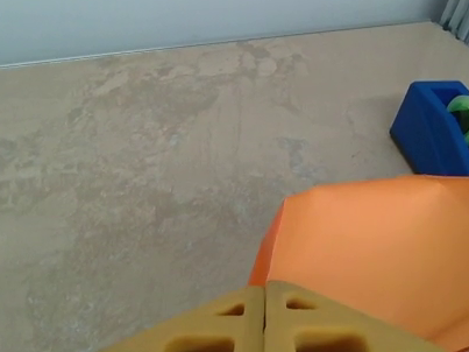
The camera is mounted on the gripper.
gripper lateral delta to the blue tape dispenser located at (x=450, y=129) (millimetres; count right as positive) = +161
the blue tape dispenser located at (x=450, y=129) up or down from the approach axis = down
